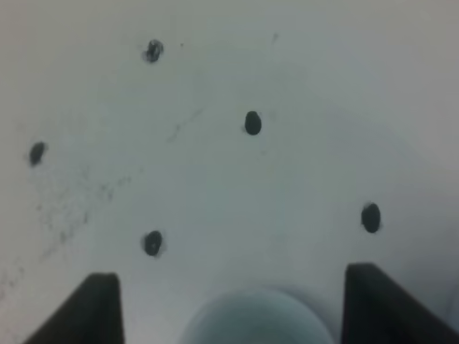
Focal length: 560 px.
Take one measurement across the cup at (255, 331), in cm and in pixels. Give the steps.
Actual size ~ 5.0 cm
Edges: (184, 331), (328, 331)
Size in the image = 328 - 184 = 144 px
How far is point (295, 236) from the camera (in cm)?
24.7
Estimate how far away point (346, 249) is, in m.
0.24
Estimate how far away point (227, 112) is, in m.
0.27
